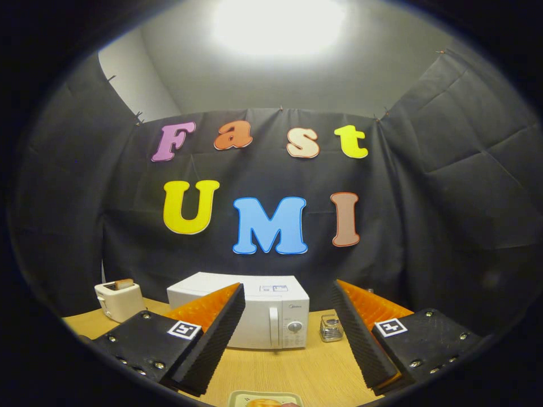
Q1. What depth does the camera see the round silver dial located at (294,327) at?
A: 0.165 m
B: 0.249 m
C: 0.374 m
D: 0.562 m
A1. C: 0.374 m

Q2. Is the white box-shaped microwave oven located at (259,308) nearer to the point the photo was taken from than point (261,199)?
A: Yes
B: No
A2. A: Yes

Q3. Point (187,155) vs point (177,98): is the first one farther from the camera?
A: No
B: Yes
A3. A: No

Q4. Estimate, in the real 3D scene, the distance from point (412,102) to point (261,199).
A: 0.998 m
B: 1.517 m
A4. A: 0.998 m

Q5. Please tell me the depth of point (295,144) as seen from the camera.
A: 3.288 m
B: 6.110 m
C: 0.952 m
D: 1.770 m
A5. C: 0.952 m

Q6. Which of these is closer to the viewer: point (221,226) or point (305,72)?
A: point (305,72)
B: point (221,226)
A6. B: point (221,226)

